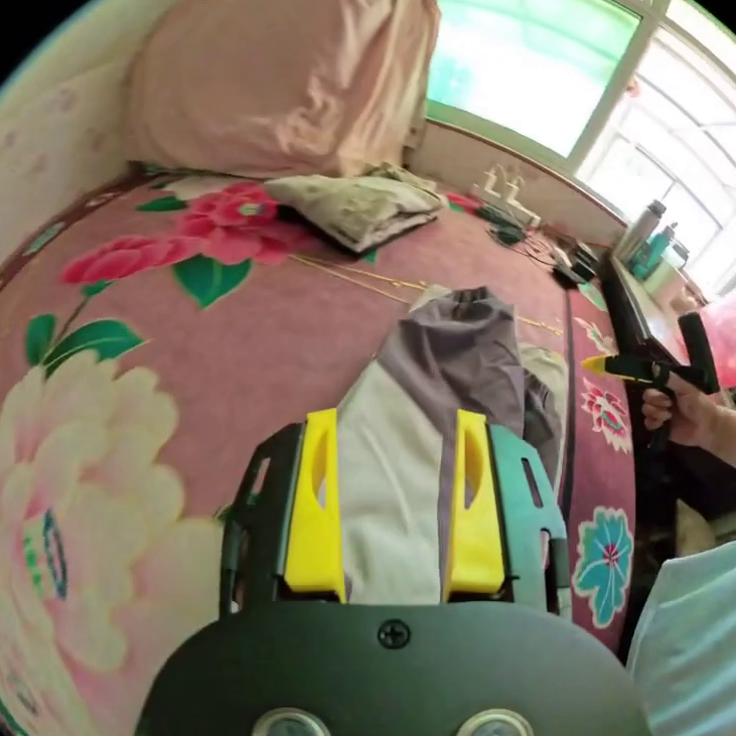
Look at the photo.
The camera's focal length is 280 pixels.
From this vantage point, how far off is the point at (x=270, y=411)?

approximately 13.9 inches

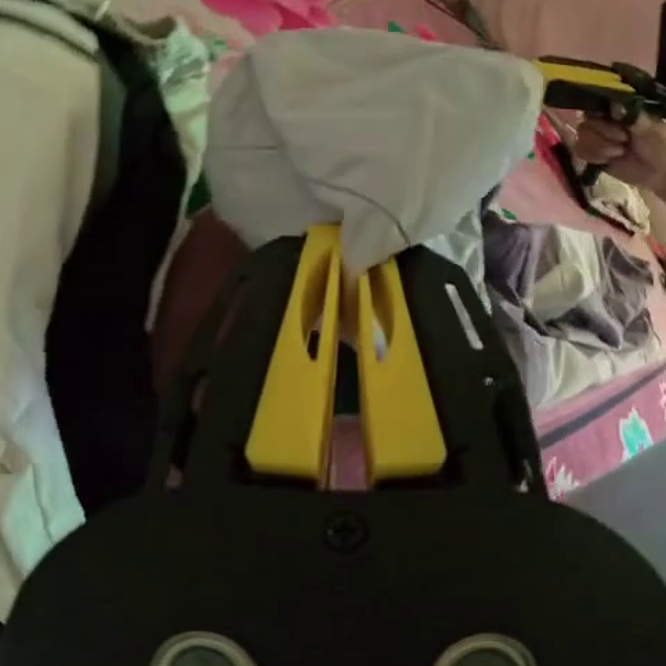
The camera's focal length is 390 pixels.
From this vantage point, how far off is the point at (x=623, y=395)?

approximately 26.7 inches

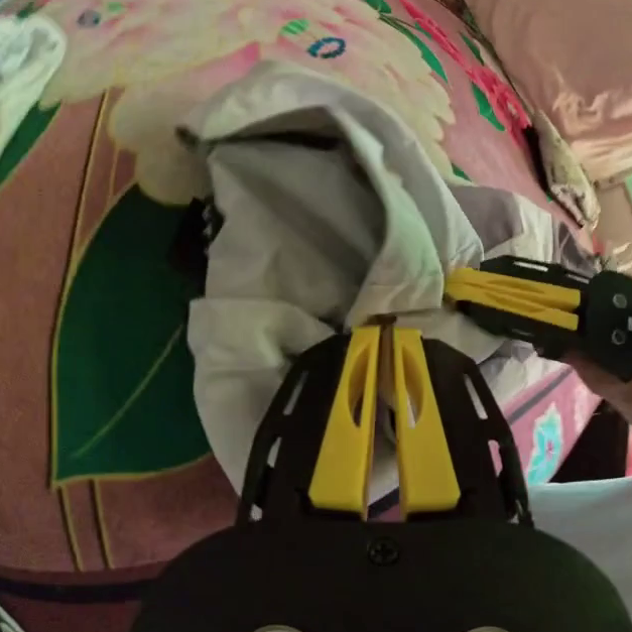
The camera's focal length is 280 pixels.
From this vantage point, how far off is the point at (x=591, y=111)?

approximately 24.3 inches

